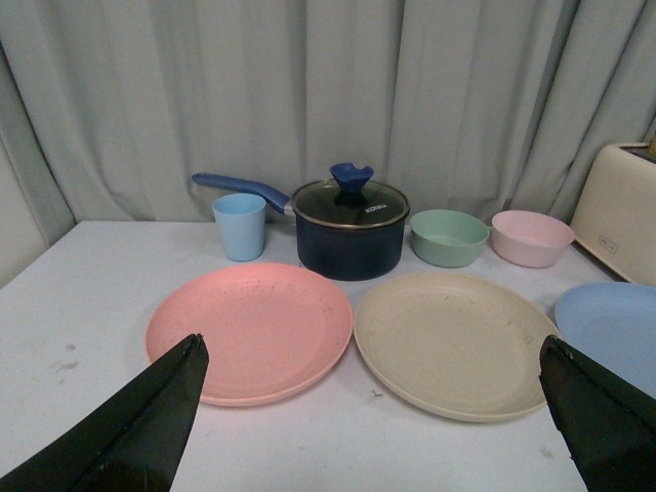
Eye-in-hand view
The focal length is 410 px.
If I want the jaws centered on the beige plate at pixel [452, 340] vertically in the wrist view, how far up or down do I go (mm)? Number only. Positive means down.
249

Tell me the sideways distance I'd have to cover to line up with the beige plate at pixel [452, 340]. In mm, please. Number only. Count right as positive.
133

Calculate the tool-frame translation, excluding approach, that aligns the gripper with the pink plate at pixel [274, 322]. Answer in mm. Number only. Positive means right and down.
[-73, 250]

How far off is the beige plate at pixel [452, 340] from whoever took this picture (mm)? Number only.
462

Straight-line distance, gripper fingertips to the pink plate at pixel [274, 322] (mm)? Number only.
403

